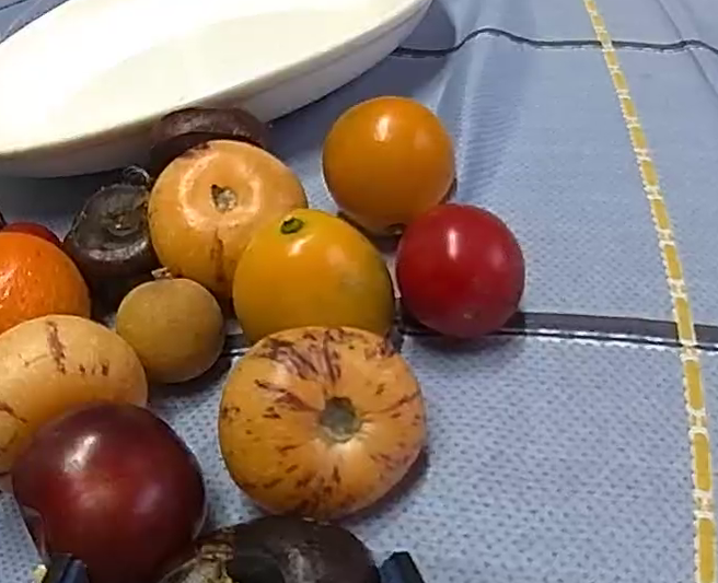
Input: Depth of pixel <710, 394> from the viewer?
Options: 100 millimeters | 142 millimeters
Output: 142 millimeters
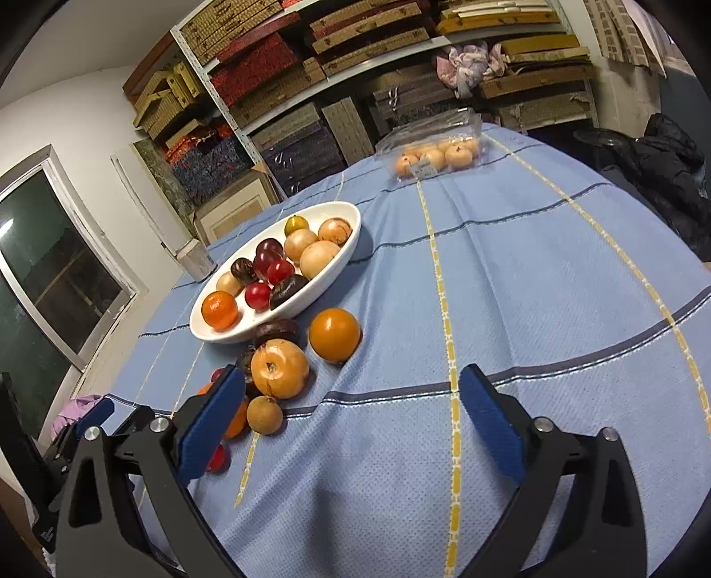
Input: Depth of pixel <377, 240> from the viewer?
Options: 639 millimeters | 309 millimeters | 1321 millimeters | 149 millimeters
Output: 309 millimeters
